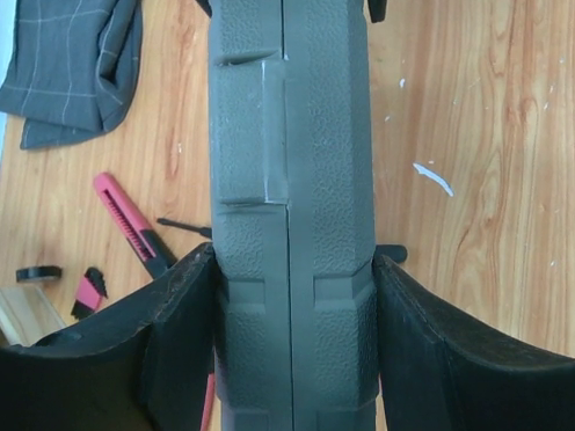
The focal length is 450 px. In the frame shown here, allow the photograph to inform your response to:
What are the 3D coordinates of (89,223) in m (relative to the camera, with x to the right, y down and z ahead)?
(-0.215, 0.008, 0.497)

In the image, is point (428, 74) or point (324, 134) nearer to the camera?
point (324, 134)

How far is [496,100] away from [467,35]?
4.9cm

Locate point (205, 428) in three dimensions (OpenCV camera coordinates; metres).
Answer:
(-0.068, 0.176, 0.381)

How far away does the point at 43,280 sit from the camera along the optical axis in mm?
536

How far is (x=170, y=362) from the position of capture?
8.3 cm

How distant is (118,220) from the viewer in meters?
0.45

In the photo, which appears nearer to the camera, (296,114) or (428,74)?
(296,114)

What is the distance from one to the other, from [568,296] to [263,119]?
0.709 ft

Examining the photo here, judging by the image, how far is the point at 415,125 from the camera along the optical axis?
0.30 m

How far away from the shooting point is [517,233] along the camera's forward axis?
0.862 feet

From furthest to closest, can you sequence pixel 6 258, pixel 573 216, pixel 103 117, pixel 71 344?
1. pixel 6 258
2. pixel 103 117
3. pixel 573 216
4. pixel 71 344

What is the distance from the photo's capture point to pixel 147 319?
0.282ft

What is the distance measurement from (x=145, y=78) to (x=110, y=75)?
3.5cm

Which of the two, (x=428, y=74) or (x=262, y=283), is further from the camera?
(x=428, y=74)

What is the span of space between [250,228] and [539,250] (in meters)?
0.20

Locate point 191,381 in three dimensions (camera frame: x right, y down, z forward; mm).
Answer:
(-21, 36, 99)

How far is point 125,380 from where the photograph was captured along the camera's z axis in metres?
0.06

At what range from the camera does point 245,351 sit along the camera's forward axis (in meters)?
0.12

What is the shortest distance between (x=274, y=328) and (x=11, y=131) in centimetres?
63.5

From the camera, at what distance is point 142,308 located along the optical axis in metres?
0.09

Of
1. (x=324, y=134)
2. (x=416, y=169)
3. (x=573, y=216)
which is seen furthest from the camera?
(x=416, y=169)

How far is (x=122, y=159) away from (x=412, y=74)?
0.31 metres
